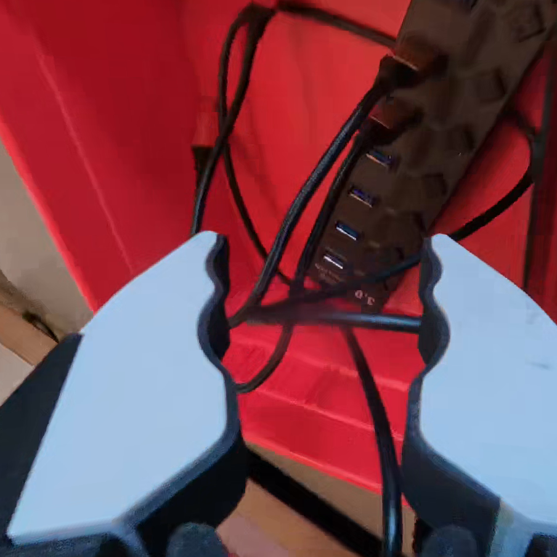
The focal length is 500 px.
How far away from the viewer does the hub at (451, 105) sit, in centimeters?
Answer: Approx. 17.3 cm
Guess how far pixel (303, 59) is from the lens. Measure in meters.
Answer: Approx. 0.222 m
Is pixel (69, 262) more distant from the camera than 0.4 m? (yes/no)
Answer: No
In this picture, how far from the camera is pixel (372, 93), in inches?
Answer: Approx. 6.2 in
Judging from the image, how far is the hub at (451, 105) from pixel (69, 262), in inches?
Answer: Approx. 6.9 in
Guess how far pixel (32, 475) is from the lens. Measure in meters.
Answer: Approx. 0.071 m
